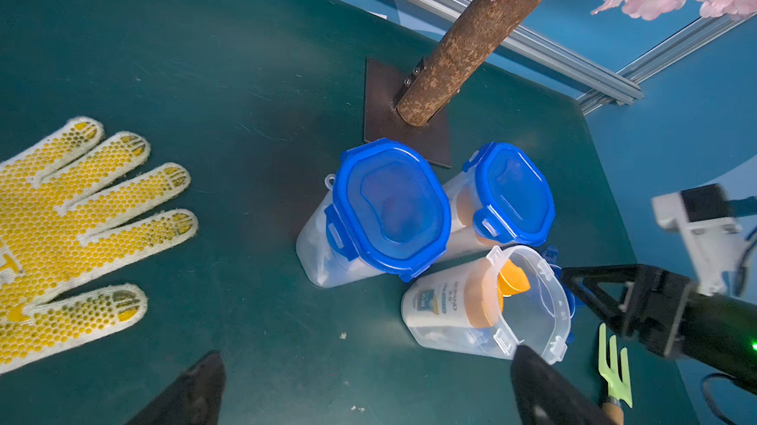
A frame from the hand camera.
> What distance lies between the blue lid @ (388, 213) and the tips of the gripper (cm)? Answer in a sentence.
Distance from the claw tips to the blue lid @ (388, 213) is estimated at 10.2 cm.
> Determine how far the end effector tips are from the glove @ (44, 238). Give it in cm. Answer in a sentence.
The gap from the gripper tips to the glove @ (44, 238) is around 26.4 cm.
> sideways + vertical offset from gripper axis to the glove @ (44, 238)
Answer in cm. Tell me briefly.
Go 23.6 cm left and 3.6 cm down.
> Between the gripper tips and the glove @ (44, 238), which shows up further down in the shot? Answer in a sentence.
The gripper tips are further down in the shot.
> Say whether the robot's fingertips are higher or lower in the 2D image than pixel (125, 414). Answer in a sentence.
In the 2D image, the robot's fingertips appear higher than pixel (125, 414).
